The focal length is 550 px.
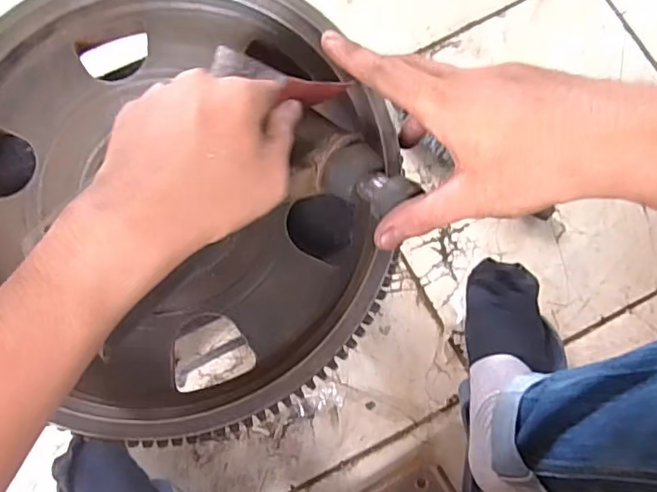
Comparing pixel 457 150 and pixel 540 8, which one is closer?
pixel 457 150

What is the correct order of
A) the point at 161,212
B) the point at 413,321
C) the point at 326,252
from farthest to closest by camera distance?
the point at 413,321 > the point at 326,252 > the point at 161,212

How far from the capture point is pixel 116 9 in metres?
0.385

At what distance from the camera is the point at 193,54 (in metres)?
0.381

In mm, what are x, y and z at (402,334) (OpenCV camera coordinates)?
(86, 108, 676)

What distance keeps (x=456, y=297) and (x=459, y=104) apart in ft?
1.438

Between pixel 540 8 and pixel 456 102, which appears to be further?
pixel 540 8

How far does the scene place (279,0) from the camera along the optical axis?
1.227ft

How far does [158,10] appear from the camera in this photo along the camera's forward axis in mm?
385

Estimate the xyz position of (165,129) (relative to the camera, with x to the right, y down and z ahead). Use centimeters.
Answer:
(-7.3, -5.1, 24.4)

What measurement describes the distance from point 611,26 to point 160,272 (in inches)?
29.90

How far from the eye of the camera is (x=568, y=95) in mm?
258

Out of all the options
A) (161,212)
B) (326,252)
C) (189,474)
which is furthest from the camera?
(189,474)

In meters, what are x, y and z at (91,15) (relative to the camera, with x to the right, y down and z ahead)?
(-0.166, -0.161, 0.380)

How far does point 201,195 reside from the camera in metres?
0.236

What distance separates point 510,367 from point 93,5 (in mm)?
504

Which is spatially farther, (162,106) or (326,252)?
(326,252)

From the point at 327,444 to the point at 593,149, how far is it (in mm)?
491

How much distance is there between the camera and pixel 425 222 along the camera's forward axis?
0.300 metres

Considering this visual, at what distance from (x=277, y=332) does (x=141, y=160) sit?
0.155 m

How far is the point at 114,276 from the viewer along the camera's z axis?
201mm

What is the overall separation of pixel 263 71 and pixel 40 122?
157 millimetres

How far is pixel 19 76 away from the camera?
0.367 m
